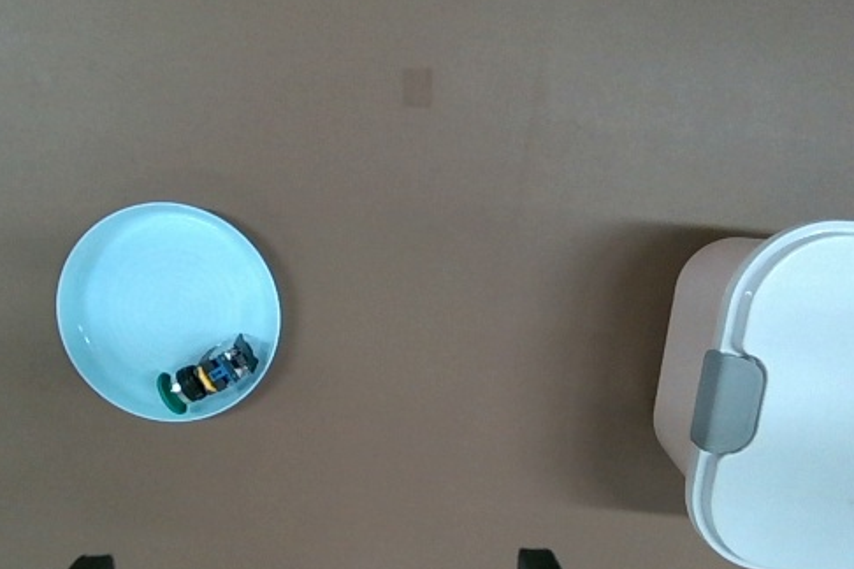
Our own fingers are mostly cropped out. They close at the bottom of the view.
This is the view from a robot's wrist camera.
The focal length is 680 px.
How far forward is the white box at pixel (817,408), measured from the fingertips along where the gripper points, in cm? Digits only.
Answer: 26.0
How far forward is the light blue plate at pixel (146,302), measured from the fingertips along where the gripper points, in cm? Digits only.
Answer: 41.2
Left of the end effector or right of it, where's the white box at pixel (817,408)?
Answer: right
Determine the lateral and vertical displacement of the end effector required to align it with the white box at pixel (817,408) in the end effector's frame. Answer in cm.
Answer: right by 29.6, down by 2.4
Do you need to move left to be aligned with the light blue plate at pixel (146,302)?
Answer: Yes.
